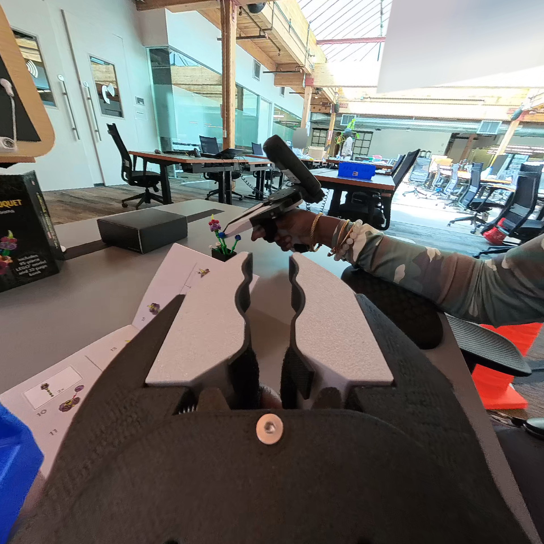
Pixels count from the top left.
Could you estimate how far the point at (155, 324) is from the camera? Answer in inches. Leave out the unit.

3.2

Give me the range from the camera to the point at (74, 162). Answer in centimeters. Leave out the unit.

384.6

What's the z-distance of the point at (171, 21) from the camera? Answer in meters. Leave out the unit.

4.036

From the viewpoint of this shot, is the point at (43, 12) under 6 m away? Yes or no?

Yes

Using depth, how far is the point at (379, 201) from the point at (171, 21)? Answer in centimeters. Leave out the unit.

507.6

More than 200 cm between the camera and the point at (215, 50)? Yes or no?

Yes

